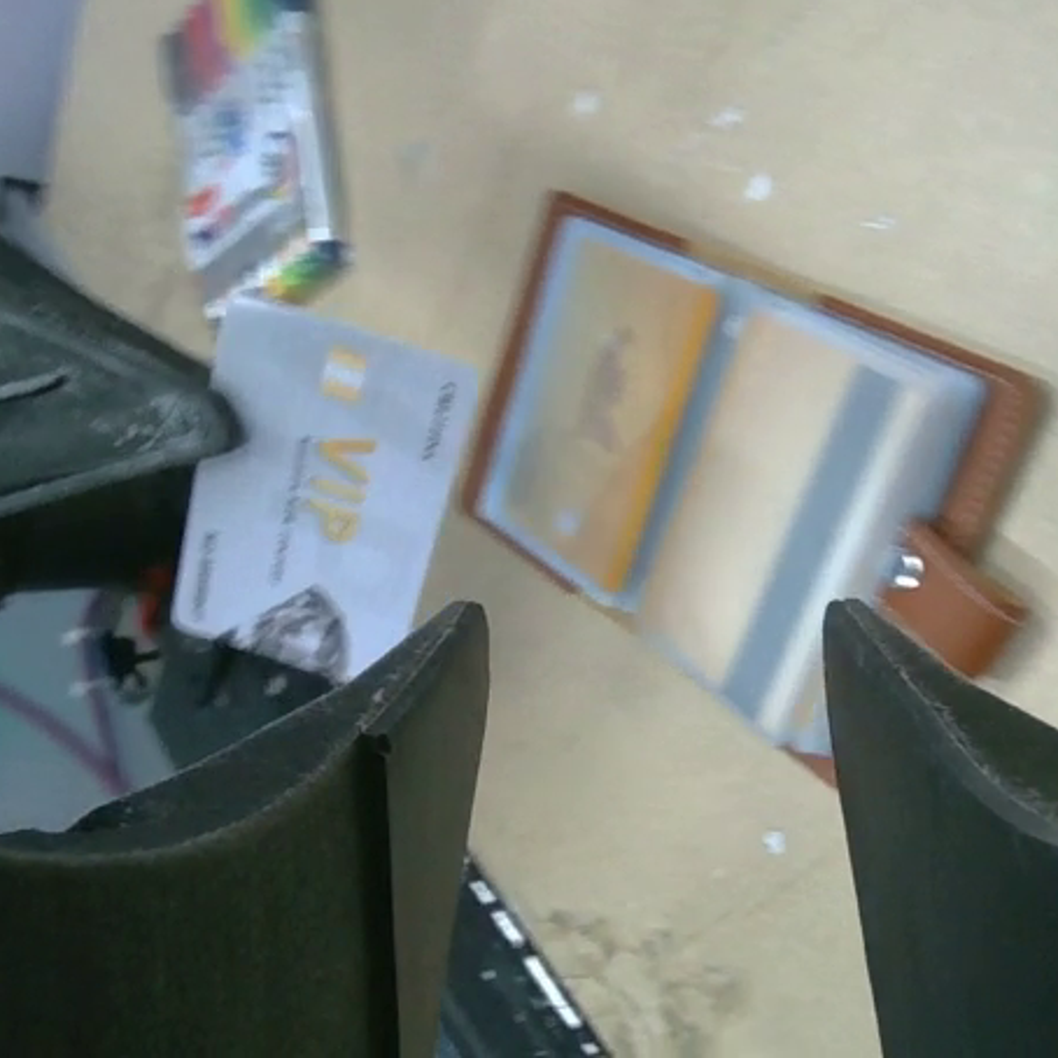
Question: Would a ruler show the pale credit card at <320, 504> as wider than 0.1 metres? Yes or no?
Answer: No

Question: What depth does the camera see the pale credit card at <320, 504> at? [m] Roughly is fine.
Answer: 0.22 metres

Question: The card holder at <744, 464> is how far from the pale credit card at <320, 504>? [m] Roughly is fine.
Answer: 0.10 metres

